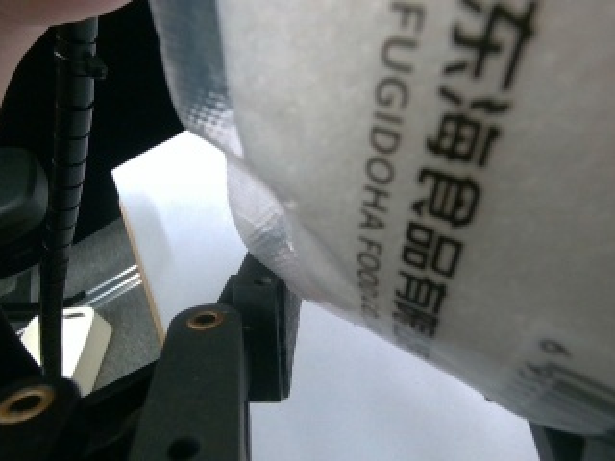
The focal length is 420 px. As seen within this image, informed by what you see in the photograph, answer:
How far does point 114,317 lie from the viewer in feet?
4.091

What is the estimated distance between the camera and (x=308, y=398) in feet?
0.683

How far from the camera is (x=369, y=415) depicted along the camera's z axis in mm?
193

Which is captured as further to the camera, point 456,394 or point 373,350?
point 373,350

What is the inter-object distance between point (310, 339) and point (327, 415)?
0.042 m

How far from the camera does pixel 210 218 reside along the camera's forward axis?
31.6 centimetres

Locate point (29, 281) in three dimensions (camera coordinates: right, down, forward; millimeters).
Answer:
(-903, 167, 1423)

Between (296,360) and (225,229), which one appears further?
(225,229)

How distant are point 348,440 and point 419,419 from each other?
3.4 cm

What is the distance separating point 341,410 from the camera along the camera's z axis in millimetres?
199

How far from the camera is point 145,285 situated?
0.296m

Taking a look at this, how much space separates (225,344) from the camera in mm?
69

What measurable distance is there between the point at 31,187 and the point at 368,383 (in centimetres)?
21.7

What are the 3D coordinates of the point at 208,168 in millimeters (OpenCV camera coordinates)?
(-82, -52, 355)

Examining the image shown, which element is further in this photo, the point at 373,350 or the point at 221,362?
the point at 373,350

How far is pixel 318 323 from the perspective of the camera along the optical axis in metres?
0.232
